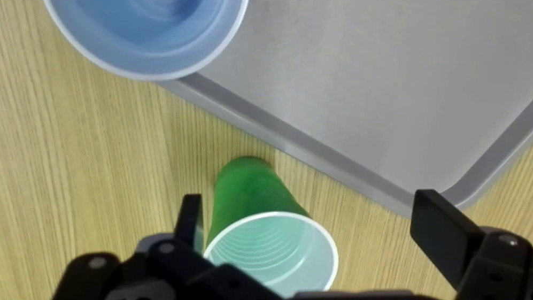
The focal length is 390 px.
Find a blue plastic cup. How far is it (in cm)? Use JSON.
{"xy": [151, 25], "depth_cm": 27.3}
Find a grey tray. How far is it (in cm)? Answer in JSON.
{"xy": [395, 75], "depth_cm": 32.8}
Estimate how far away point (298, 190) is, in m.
0.37
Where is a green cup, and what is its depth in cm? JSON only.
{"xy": [265, 238], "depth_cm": 34.2}
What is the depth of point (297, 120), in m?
0.34
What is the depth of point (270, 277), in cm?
30.7
